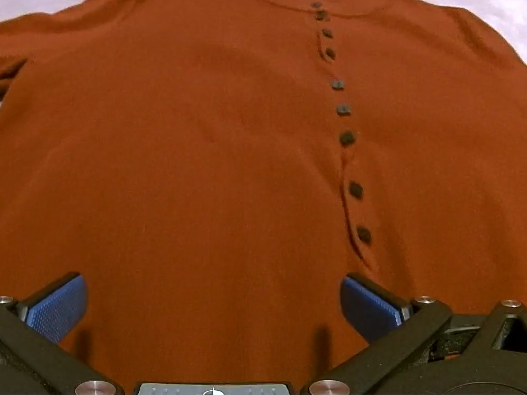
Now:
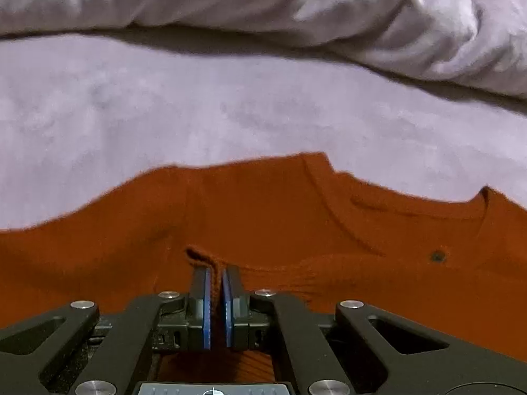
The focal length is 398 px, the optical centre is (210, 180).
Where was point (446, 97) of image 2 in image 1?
out of view
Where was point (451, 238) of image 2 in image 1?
[334, 1]
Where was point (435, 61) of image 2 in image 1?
out of view
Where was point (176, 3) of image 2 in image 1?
out of view
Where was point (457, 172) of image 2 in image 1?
out of view
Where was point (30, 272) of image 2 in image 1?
[53, 22]
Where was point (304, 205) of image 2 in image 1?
out of view
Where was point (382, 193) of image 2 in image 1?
out of view
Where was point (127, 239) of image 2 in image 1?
[110, 1]
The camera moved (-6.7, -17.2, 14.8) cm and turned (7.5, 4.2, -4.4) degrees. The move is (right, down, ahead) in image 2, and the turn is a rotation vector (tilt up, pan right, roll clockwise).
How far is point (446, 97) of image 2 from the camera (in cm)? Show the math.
Match in image 1: out of view, so can't triangulate
Depth by eye ≈ 43.4 cm
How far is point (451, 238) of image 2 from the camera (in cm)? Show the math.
Match in image 1: (334, 1)
Lens distortion: too large to triangulate
Depth by eye ≈ 25.8 cm
